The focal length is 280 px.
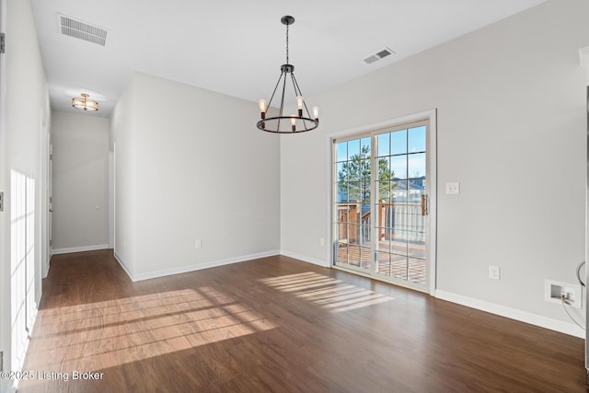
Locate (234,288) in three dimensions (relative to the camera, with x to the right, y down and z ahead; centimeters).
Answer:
(-77, 117, 360)

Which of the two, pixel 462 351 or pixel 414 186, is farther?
pixel 414 186

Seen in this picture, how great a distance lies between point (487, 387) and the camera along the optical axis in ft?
5.74

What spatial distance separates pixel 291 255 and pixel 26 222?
3806 mm

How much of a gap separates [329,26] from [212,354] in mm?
3210

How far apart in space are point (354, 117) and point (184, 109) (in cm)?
262

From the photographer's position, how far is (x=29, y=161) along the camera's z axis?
2.49 m

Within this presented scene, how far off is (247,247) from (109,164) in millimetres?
3790

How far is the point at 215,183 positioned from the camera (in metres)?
4.75

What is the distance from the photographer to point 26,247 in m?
2.36

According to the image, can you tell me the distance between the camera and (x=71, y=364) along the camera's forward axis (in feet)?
6.57

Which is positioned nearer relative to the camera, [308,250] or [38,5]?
[38,5]

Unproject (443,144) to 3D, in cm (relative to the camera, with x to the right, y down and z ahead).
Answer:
(171, -60, 325)

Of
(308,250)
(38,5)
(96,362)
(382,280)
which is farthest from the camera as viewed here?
(308,250)

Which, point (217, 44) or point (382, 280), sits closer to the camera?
point (217, 44)

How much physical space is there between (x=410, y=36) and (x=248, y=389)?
359cm

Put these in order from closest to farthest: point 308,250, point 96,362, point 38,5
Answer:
point 96,362 → point 38,5 → point 308,250

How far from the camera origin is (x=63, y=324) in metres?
2.62

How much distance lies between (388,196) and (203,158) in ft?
9.62

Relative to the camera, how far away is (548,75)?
99.5 inches

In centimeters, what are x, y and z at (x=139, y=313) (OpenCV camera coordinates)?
(-157, 118, 287)

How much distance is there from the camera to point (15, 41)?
1.91 meters

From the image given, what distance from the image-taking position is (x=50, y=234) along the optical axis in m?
4.89
